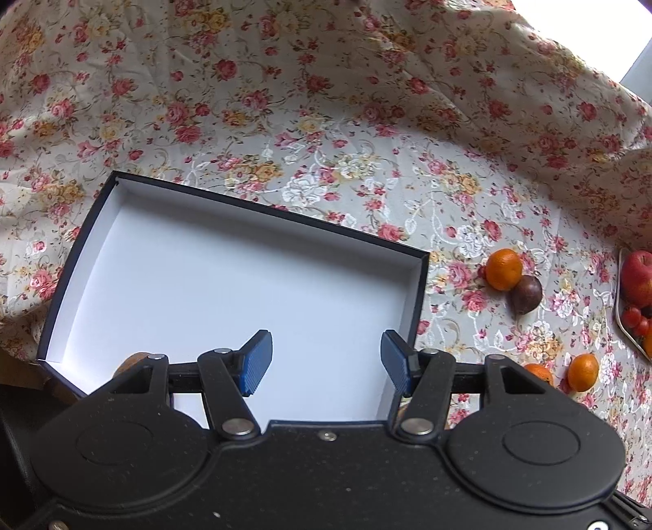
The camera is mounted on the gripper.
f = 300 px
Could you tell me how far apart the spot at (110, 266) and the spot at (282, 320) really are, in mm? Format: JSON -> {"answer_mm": 187}
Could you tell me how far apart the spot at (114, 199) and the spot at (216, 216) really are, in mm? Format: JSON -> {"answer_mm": 121}
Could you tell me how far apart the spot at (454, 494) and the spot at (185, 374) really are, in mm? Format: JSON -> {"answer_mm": 84}
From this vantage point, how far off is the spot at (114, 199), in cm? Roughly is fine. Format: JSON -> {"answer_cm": 26}
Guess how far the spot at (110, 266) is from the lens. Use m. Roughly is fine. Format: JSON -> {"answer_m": 0.25}
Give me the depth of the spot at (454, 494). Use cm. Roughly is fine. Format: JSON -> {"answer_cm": 4}
